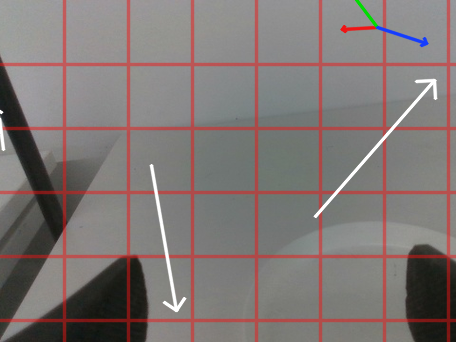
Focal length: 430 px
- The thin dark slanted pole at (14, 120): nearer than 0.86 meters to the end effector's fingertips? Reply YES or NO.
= YES.
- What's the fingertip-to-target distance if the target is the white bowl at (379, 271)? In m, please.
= 0.237
